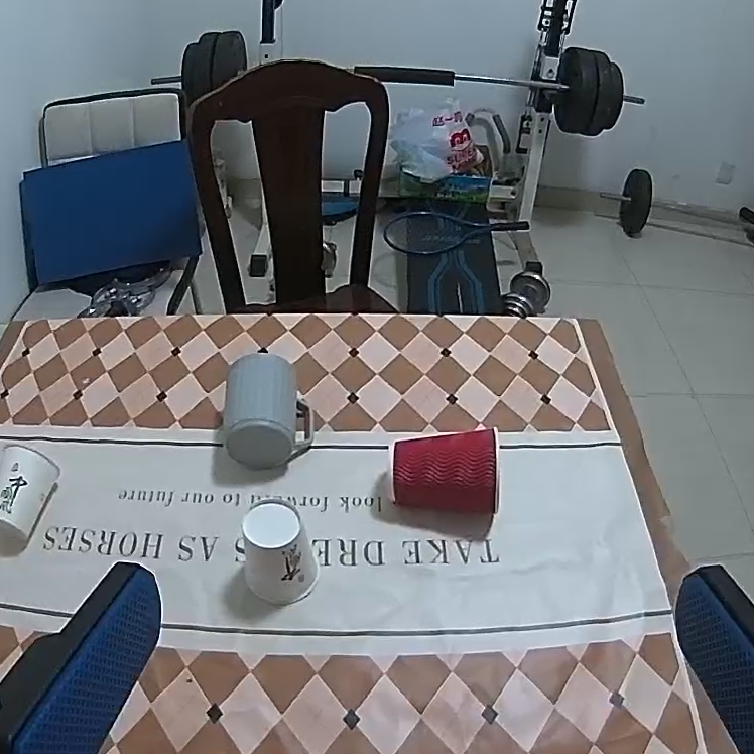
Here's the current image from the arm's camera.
Depth comparison of the grey handled mug and the printed sprig: the farther is the grey handled mug.
Width-wise, the grey handled mug comes in at 3.6 inches.
The true length of the grey handled mug, not its pixel size, is 5.2 inches.
